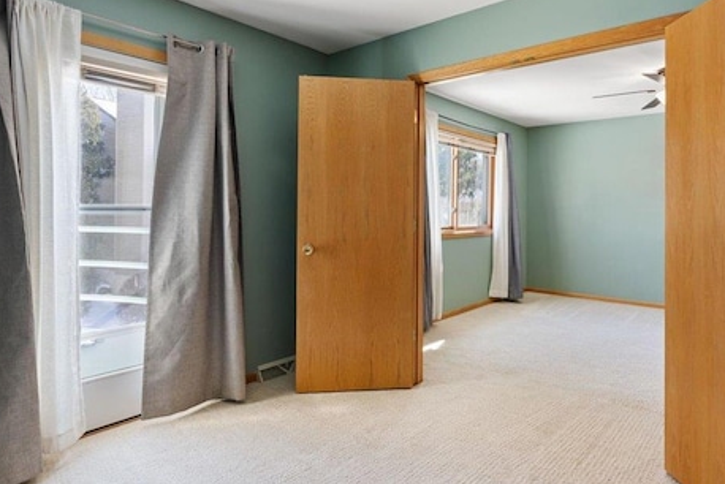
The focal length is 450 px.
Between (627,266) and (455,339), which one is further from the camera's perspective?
(627,266)

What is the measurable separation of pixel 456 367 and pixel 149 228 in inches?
87.6

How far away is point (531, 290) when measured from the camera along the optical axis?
246 inches

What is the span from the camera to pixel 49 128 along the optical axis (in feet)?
6.90

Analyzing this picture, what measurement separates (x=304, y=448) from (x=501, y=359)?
180 cm

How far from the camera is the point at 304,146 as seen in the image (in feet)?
9.20

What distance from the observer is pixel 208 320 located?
275 centimetres

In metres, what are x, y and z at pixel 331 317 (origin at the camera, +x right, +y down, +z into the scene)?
(-0.18, 0.46, 2.88)

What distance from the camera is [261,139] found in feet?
10.0

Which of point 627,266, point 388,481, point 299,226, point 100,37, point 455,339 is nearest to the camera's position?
point 388,481

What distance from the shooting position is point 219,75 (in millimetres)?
2675

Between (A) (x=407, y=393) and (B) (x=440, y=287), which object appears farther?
(B) (x=440, y=287)

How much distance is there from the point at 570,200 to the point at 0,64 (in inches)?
229

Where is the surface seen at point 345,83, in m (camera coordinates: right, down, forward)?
(-0.10, -1.01, 2.77)

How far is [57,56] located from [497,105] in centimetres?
411

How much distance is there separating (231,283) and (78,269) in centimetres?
75

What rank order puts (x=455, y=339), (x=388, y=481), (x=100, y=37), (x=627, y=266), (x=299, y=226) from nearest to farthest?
(x=388, y=481)
(x=100, y=37)
(x=299, y=226)
(x=455, y=339)
(x=627, y=266)

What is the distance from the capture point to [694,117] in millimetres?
1649

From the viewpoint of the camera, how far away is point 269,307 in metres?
3.21

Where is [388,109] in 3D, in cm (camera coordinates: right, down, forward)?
(17, -85, 279)

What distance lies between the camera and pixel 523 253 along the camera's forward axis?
243 inches

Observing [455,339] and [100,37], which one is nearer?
[100,37]

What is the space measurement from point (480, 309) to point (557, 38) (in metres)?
3.58
